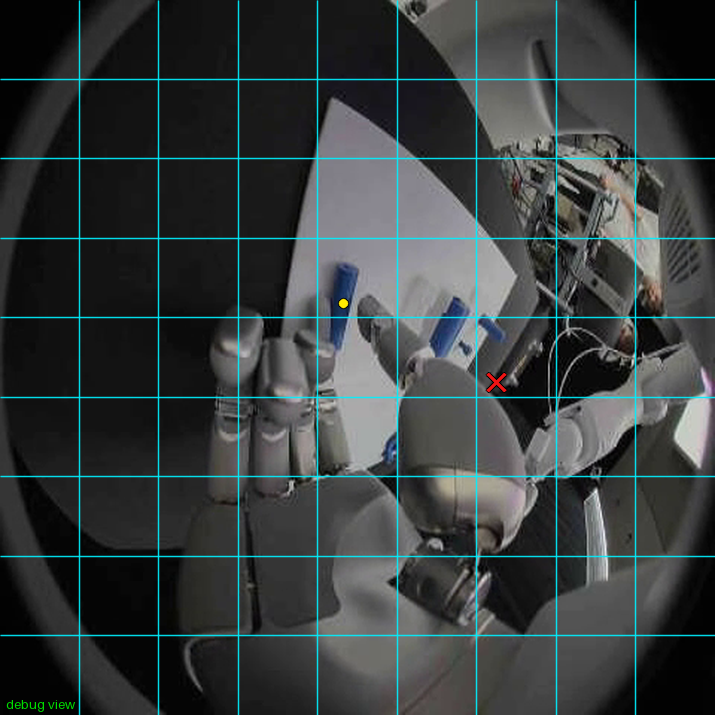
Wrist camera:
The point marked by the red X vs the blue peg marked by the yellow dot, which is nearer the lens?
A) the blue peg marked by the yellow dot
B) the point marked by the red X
A
